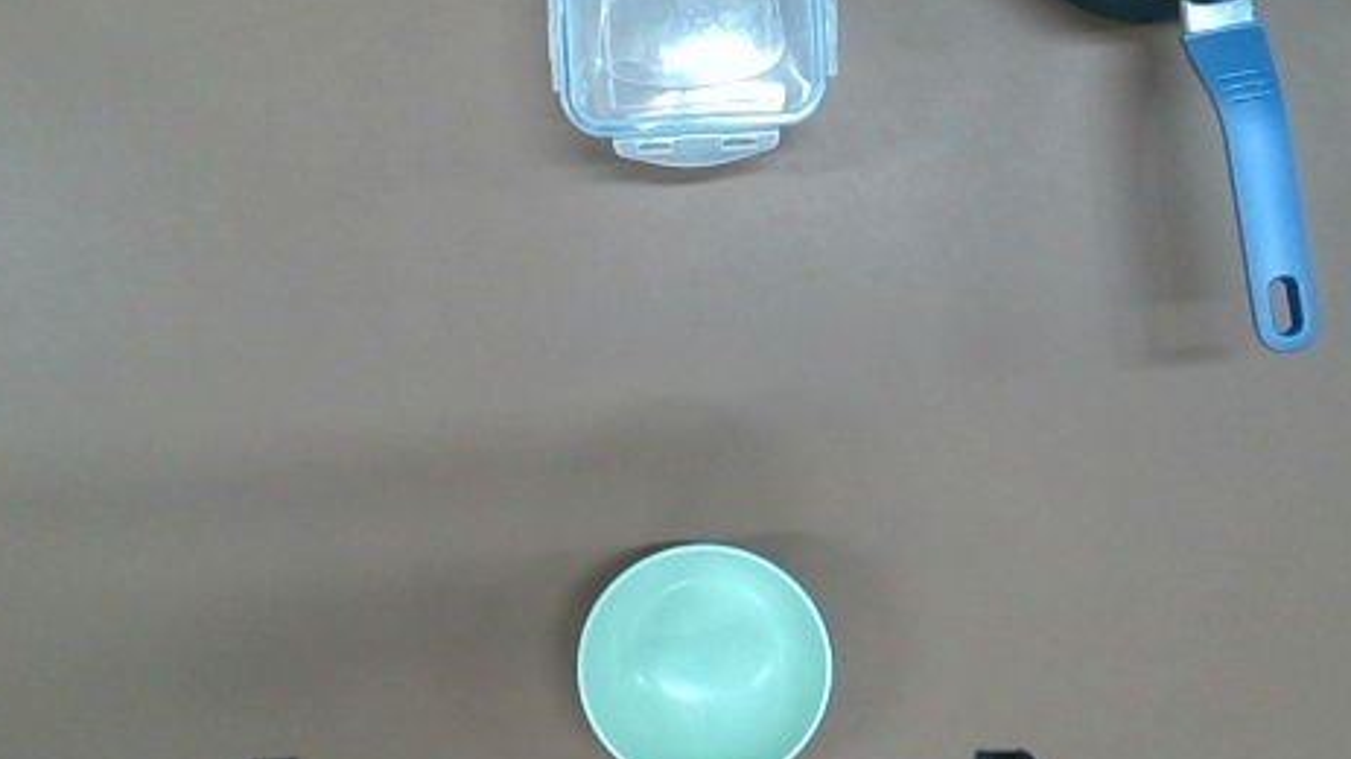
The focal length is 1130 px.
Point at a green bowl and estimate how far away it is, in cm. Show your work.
Location: (704, 649)
Edges: (616, 580), (791, 755)
Size in pixels = √((791 − 616)² + (755 − 580)²) = 247 px
True size ≈ 13.2 cm
Depth = focal length × true size ÷ size in pixels = 1130 × 13.2 ÷ 247 = 60.4 cm
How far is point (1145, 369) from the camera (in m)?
0.63
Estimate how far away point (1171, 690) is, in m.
0.64
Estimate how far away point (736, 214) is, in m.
0.62
